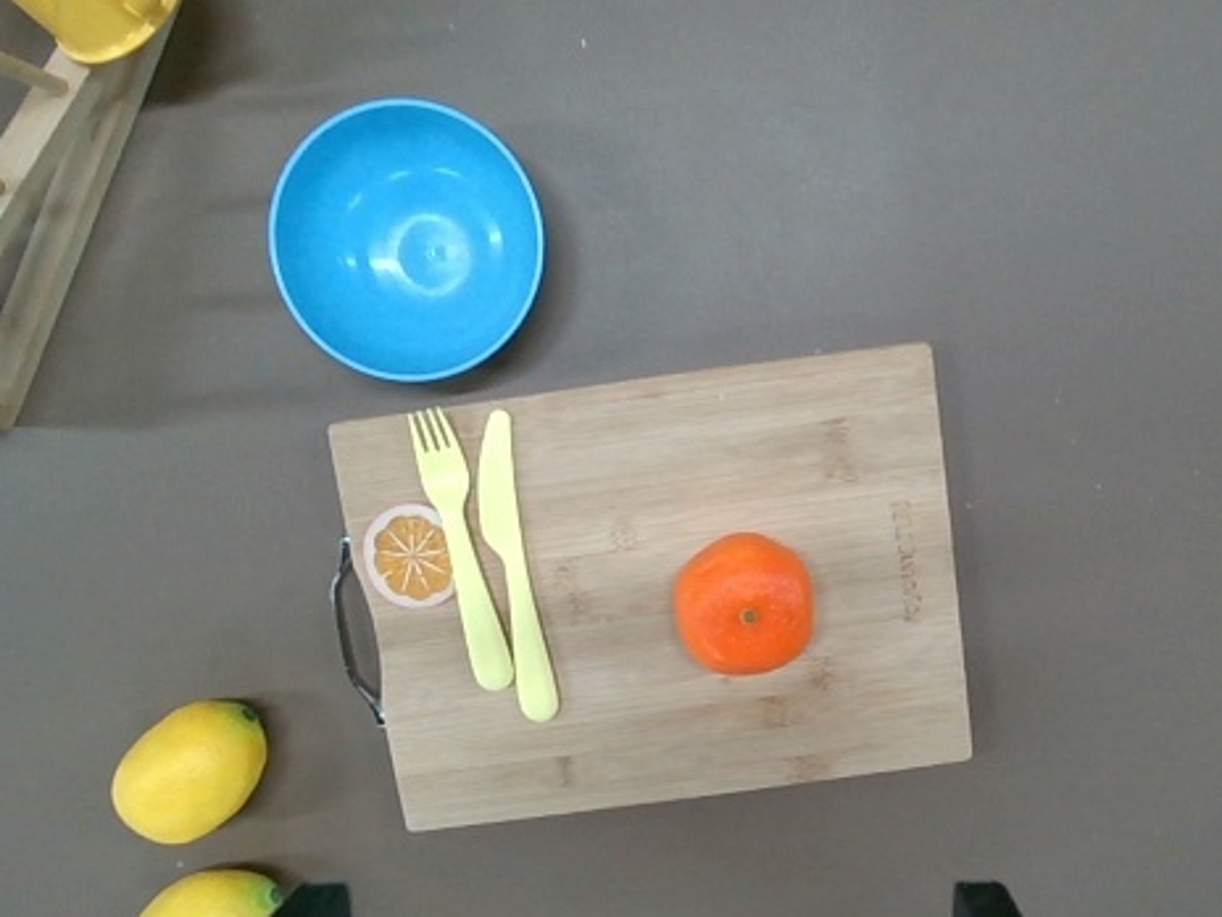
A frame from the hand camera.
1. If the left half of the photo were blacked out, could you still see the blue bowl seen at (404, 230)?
no
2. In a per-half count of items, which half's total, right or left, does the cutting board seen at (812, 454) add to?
right
